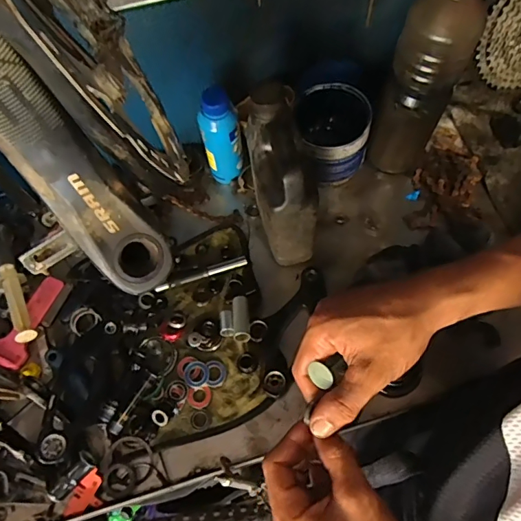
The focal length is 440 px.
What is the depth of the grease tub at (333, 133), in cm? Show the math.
Opposite edges: (333, 82), (333, 183)
Physical size ≈ 13.6 cm
Apparent size = 183 - 82 = 101 px
Distance = focal length × physical size / apparent size = 440 × 13.6 / 101 = 59.2 cm
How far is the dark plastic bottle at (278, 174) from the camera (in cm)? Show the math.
Opposite edges: (265, 83), (299, 264)
Physical size ≈ 21.1 cm
Apparent size = √((299 - 265)² + (264 - 83)²) = 184 px
Distance = focal length × physical size / apparent size = 440 × 21.1 / 184 = 50.5 cm
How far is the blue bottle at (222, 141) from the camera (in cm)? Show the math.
Opposite edges: (210, 86), (230, 183)
Physical size ≈ 12.7 cm
Apparent size = √((230 - 210)² + (183 - 86)²) = 99 px
Distance = focal length × physical size / apparent size = 440 × 12.7 / 99 = 56.4 cm
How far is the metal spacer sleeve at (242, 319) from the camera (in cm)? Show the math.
Opposite edges: (239, 295), (242, 342)
Physical size ≈ 5.7 cm
Apparent size = √((242 - 239)² + (342 - 295)²) = 47 px
Distance = focal length × physical size / apparent size = 440 × 5.7 / 47 = 53.4 cm
